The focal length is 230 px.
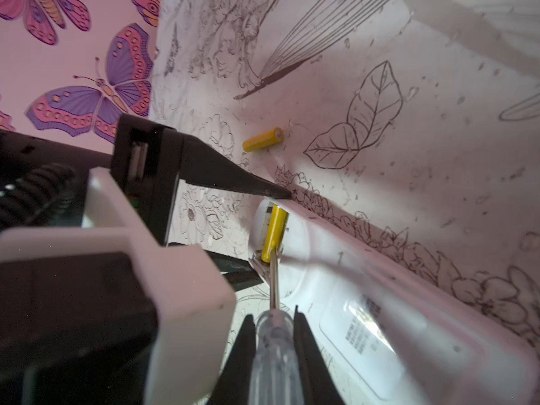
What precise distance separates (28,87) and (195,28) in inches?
15.57

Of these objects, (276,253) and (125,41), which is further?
(125,41)

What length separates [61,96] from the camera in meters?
0.483

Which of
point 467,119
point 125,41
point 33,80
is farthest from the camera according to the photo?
point 125,41

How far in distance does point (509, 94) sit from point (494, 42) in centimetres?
2.0

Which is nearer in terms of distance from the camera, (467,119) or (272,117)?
(467,119)

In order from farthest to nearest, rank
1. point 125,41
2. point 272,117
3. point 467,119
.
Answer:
1. point 125,41
2. point 272,117
3. point 467,119

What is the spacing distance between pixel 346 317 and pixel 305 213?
57 mm

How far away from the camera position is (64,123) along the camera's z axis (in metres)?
0.498

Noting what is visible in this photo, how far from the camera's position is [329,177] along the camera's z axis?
0.140m

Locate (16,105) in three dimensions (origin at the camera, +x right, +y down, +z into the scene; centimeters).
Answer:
(-49.6, -17.8, 45.0)

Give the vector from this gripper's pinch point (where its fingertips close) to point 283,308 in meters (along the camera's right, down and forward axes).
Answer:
(0.009, 0.017, 0.055)

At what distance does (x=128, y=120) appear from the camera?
0.103 meters

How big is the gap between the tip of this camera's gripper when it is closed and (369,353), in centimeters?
4.5

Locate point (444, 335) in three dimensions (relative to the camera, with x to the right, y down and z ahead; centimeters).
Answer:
(6.1, 4.3, 8.0)

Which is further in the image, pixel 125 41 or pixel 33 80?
pixel 125 41

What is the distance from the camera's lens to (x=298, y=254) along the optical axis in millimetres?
140

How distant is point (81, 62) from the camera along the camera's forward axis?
0.485 metres

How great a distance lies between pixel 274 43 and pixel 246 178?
4.81 inches

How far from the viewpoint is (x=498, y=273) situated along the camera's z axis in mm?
83

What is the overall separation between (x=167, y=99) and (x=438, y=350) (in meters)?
0.470

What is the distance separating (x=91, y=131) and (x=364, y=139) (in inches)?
24.66

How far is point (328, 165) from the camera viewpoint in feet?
0.464

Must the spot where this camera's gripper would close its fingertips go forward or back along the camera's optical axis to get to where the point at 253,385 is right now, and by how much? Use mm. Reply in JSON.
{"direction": "back", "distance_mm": 33}

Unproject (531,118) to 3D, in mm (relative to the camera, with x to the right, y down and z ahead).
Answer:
(90, -27, 77)

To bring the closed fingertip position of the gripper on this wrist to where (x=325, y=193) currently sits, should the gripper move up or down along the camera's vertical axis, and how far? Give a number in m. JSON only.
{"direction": "up", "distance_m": 0.054}

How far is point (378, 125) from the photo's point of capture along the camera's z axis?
118mm
